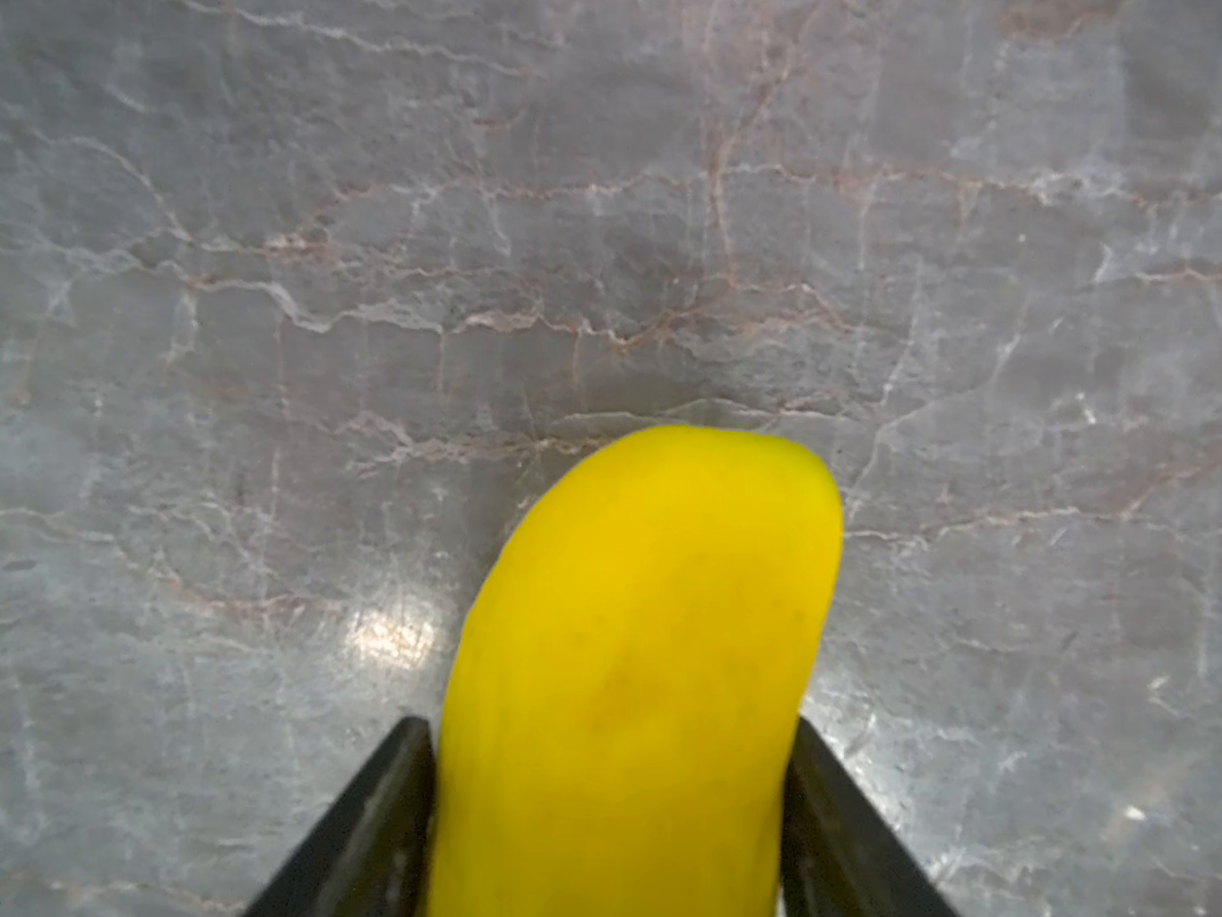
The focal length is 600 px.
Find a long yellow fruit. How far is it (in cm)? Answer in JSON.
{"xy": [595, 826], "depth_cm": 6.9}
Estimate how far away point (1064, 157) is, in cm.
10.6
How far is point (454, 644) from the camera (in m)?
0.114
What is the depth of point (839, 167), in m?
0.104
